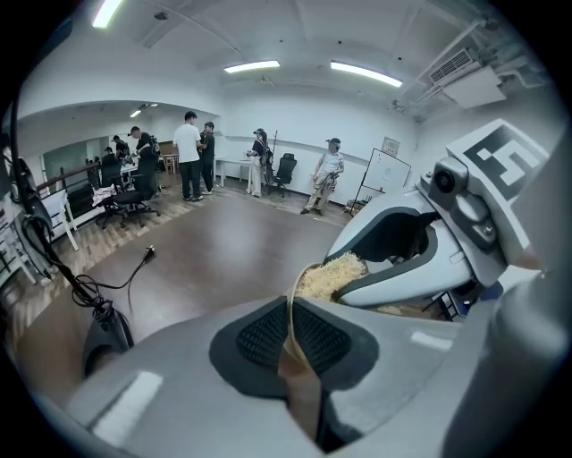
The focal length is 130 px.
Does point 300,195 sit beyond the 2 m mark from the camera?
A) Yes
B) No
A
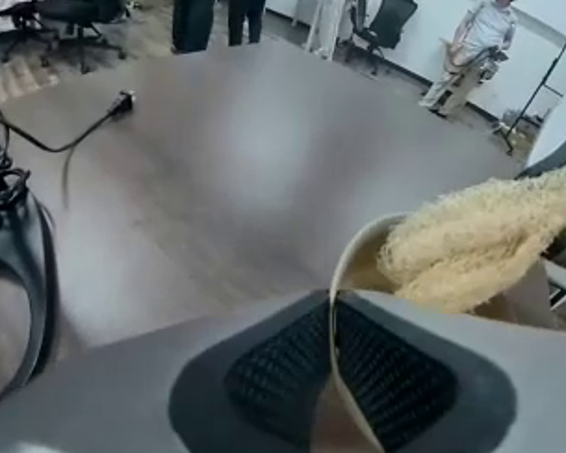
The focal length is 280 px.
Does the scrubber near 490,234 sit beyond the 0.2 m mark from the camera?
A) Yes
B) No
B
